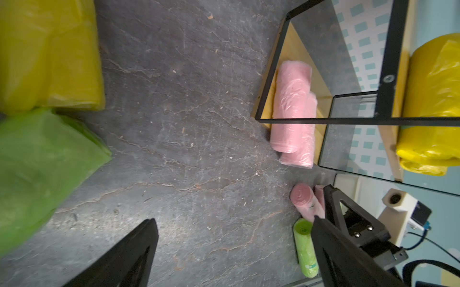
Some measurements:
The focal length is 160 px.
[request] If the photo were rotated 90 degrees clockwise, would the glossy yellow roll seen at (50,60) appear below or above the green roll seen at (302,226)?
[reply] Above.
[request] If the two objects switched spots, which would shift left in the camera's view, the glossy yellow roll seen at (50,60) or the green roll seen at (302,226)?
[reply] The green roll.
[request] If you crop this photo from the top edge downward, is the glossy yellow roll seen at (50,60) the last of the two to be cut away, compared with the pink roll seen at (304,199)?
[reply] No.
[request] Lowering the maximum range of a depth filter until one of the glossy yellow roll seen at (50,60) or the green roll seen at (302,226) is dropped, which goes first?
[reply] The green roll.
[request] In a depth visualization where nearer surfaces are drawn brighter, which would appear brighter, the glossy yellow roll seen at (50,60) or the pink roll seen at (304,199)?
[reply] The glossy yellow roll.
[request] In a selfie-style mirrored version of this photo, is the pink roll seen at (304,199) on the left side?
[reply] Yes.
